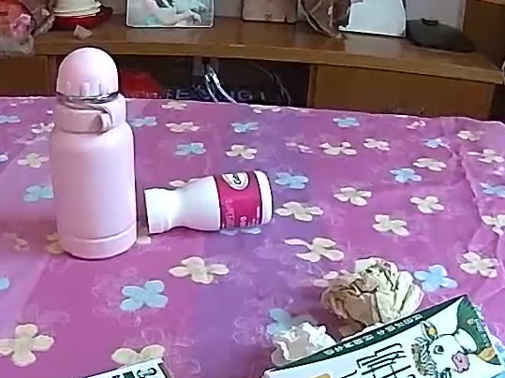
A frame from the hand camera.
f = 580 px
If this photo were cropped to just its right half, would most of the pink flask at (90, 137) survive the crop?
No.
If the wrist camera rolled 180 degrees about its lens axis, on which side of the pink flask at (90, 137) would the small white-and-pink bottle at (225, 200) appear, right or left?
Left.
